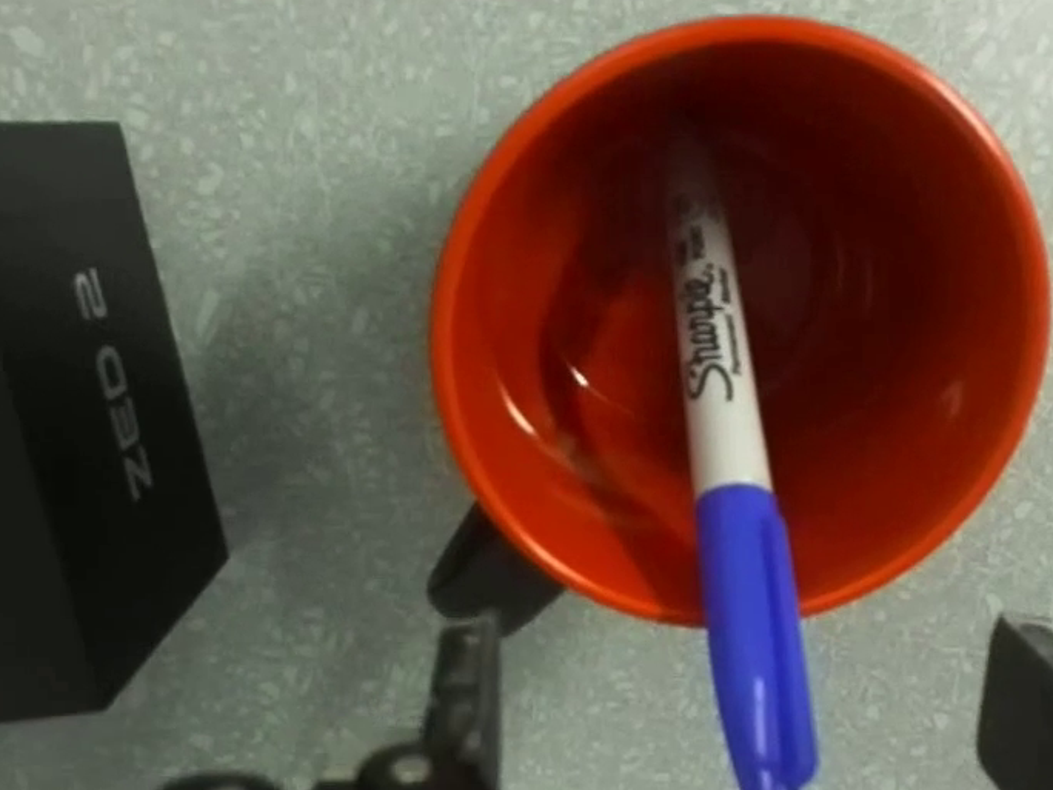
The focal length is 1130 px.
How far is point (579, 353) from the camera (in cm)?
24.1
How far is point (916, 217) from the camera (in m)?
0.189
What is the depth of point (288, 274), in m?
0.250
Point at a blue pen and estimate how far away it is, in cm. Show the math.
Position in the image: (742, 533)
Edges: (693, 484), (768, 475)
Size in pixels = √((768 - 693)² + (484 - 475)²) = 76 px
Physical size ≈ 1.2 cm
Distance from the camera = focal length · physical size / size in pixels = 1130 · 1.2 / 76 = 17.8 cm
